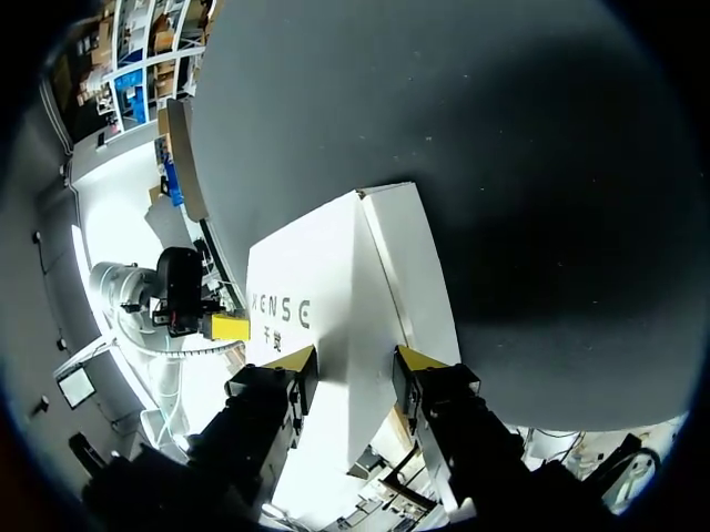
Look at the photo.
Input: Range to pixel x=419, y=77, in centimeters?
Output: 8.4 centimeters
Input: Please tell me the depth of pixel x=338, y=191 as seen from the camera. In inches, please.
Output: 6.4 inches
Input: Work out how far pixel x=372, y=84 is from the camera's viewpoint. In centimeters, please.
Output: 10.4 centimeters
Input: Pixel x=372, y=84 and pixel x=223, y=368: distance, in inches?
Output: 132.2 inches
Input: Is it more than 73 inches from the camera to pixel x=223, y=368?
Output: yes
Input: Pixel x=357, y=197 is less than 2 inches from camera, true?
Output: no
